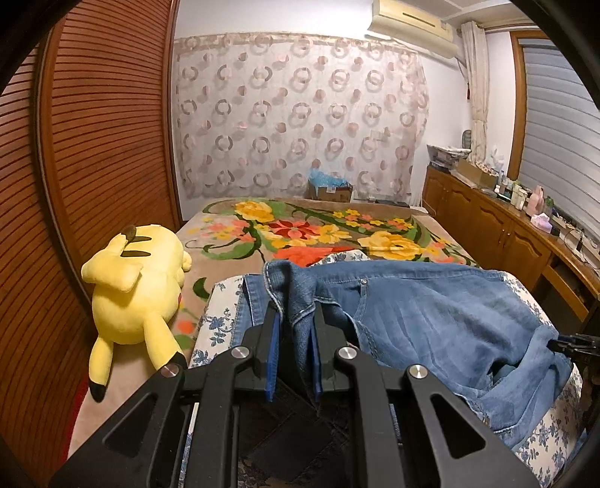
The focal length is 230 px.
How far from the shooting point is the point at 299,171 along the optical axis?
1.928m

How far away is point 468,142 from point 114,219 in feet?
8.757

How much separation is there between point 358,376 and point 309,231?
1031 mm

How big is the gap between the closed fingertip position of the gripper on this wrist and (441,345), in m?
0.231

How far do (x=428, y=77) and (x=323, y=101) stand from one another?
109.5 cm

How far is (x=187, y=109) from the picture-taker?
1537 mm

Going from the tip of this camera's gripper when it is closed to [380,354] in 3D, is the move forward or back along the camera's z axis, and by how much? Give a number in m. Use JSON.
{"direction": "forward", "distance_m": 0.101}

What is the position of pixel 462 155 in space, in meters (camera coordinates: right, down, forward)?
(1.521, -0.883, 1.543)

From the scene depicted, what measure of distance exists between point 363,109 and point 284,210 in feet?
4.090

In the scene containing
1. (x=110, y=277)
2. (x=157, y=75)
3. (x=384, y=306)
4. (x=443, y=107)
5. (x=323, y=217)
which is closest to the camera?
(x=384, y=306)

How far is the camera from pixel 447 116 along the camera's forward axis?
160.5 cm

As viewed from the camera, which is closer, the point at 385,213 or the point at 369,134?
the point at 385,213

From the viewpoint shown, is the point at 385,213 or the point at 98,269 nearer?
the point at 98,269

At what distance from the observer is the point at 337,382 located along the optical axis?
0.067 meters

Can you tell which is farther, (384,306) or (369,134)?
(369,134)

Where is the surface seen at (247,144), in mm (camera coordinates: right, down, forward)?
(-390, -910, 1773)

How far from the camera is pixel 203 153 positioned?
5.836 ft

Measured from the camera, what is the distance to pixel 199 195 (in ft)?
6.488

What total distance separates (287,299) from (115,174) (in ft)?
2.602

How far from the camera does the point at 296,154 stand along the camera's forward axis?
1.849 meters

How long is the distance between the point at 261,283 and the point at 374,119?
76.85 inches

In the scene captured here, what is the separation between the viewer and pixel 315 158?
73.87 inches

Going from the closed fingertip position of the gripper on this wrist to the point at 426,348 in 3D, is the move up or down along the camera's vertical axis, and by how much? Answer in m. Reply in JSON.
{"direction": "down", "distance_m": 0.082}

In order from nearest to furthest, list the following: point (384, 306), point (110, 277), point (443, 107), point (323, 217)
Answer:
point (384, 306), point (110, 277), point (323, 217), point (443, 107)

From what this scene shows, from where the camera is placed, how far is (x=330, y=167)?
1927 mm

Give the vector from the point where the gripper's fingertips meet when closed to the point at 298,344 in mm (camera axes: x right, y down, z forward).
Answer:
(2, 5, -32)

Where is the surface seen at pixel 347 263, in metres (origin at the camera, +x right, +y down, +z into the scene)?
(0.084, 0.016, 0.362)
